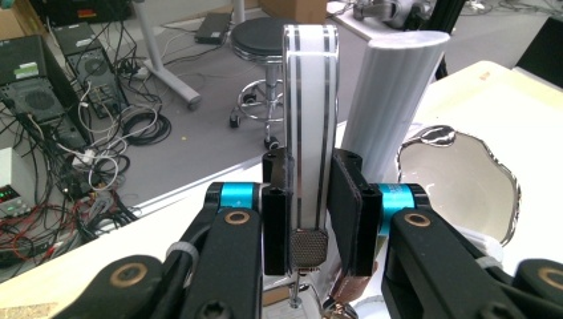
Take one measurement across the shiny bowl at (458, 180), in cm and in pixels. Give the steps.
True span ≈ 12.1 cm
Edges: (413, 137), (515, 223)
Span in the image = √((515 − 413)² + (223 − 137)²) = 133 px
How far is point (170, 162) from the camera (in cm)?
123.6
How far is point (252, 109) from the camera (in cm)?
145.2
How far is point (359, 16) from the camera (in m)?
2.15
